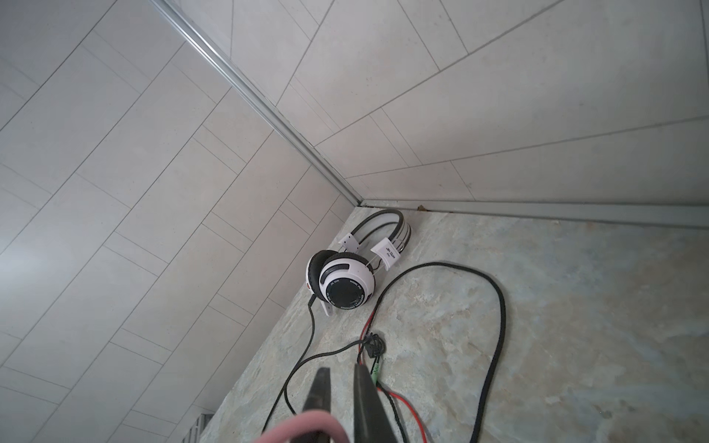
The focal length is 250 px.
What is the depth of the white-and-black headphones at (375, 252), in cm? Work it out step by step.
Actual span ≈ 20.9 cm
Opposite edges: (315, 295), (410, 229)
Span in the image = √((410 − 315)² + (295 − 229)²) = 116 px
Distance from the camera = focal length × actual span ÷ span in the image = 250 × 20.9 ÷ 116 = 45.0 cm
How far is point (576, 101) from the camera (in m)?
0.228
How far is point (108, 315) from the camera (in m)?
0.589
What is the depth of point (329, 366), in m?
0.434
